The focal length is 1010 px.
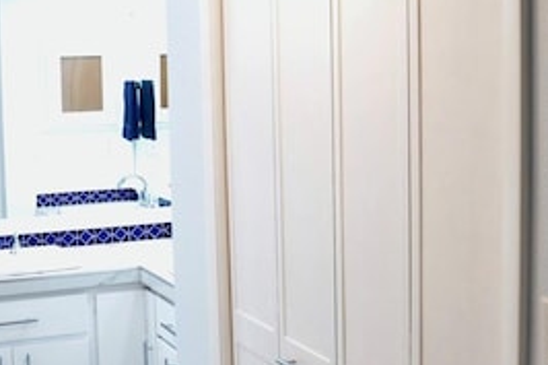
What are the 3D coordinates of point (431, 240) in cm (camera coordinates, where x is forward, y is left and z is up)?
(165, -26, -9)

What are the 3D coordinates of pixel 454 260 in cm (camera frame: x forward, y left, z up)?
(159, -28, -12)

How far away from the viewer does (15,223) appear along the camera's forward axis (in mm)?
4244

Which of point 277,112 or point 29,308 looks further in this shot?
point 29,308

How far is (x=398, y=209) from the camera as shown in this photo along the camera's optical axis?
5.71ft

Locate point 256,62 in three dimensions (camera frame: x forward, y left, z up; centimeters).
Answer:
(228, 4, 27)

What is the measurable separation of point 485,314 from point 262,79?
92 cm

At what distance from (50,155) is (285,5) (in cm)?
236

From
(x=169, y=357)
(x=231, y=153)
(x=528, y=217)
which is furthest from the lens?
(x=169, y=357)

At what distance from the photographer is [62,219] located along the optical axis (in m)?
4.35

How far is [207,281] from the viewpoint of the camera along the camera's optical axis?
261cm

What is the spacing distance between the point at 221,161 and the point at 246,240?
0.67 ft

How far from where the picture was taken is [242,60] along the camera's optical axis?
2359 millimetres

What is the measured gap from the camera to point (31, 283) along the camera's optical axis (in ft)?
12.2

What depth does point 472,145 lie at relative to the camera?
59.9 inches

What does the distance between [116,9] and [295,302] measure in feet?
8.29

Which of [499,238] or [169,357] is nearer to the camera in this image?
[499,238]

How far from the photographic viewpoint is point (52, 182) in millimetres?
4306

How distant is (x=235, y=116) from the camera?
241cm

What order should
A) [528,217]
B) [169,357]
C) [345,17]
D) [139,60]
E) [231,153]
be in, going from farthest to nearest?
[139,60] > [169,357] > [231,153] > [345,17] > [528,217]

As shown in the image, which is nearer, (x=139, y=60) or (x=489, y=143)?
(x=489, y=143)

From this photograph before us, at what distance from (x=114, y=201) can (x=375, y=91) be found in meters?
2.82

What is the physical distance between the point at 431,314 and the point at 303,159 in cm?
54
